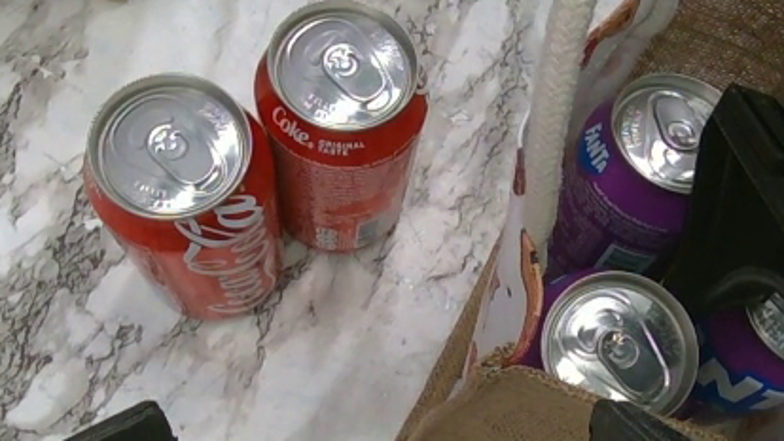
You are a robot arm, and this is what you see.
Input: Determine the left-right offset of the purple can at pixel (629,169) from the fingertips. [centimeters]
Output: right 9 centimeters
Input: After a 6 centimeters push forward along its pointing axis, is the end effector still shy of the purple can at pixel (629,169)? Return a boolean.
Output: true
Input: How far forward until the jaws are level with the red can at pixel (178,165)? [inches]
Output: 5 inches
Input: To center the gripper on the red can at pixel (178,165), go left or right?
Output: left
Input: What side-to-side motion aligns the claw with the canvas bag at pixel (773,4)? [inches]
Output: right 6 inches
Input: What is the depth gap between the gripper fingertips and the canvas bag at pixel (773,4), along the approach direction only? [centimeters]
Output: 20 centimeters
